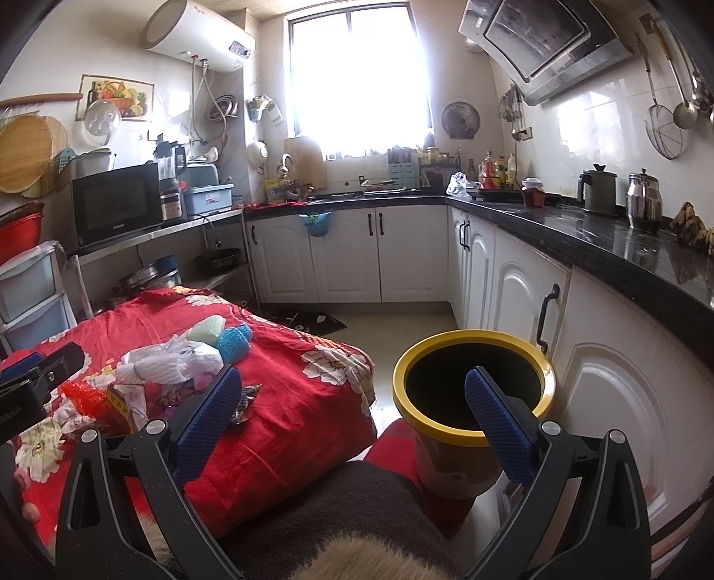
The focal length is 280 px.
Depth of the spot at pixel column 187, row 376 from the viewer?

About 26.0 cm

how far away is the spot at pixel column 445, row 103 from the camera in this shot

About 165.8 cm

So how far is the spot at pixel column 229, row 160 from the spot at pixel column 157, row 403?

About 203.4 cm

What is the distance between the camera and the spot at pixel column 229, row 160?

About 178.3 cm

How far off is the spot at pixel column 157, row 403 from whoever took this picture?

About 26.2 cm

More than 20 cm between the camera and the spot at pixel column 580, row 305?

Yep

